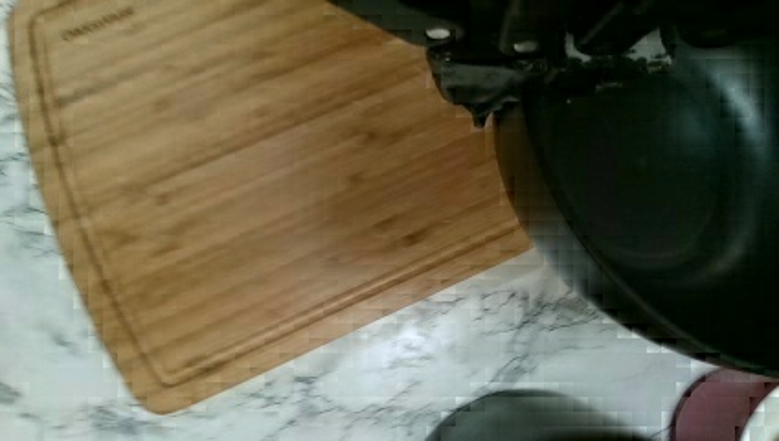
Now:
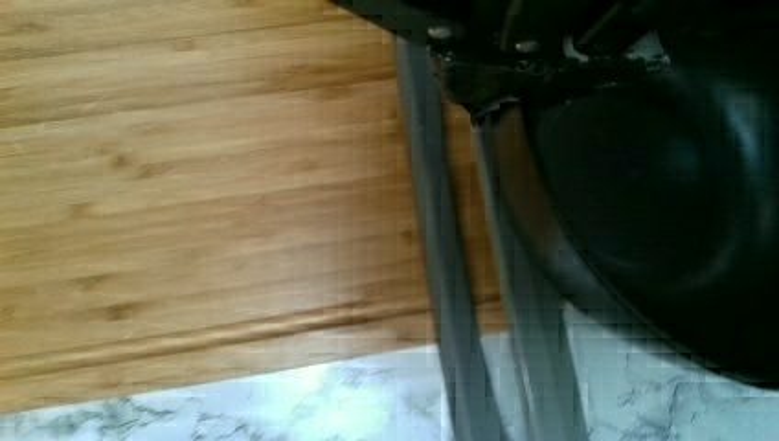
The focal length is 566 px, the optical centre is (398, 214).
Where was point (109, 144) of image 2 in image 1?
[356, 125]
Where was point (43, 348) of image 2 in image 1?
[367, 279]
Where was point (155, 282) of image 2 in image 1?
[427, 213]
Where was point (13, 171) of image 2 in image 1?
[295, 163]
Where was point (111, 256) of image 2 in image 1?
[390, 204]
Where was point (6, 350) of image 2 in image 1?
[341, 288]
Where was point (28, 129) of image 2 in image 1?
[293, 130]
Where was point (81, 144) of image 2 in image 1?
[336, 130]
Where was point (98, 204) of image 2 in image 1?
[366, 170]
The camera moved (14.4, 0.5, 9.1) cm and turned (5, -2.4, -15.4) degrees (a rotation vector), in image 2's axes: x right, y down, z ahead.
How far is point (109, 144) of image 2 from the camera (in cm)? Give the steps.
Match in image 1: (356, 125)
Lens distortion: small
Without the rotation = (356, 125) rotated by (-5, 2.4, 15.4) degrees = (398, 170)
Parallax in x = 398 − 109 = 289 px
Pixels from centre = 398 − 398 = 0 px
Depth = (focal length × move right − pixels from centre × move ahead) / parallax = (566 × 14.4 − 0 × 9.1) / 289 = (8150.4 − 0) / 289 = 8150.4 / 289 = 28.2 cm
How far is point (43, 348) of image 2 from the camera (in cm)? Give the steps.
Match in image 1: (367, 279)
Lens distortion: small
Without the rotation = (367, 279) rotated by (-5, 2.4, 15.4) degrees = (367, 321)
Parallax in x = 367 − 43 = 324 px
Pixels from centre = 367 − 398 = -31 px
Depth = (focal length × move right − pixels from centre × move ahead) / parallax = (566 × 14.4 − (-31) × 9.1) / 324 = (8150.4 − (-282.1)) / 324 = 8432.5 / 324 = 26.0 cm
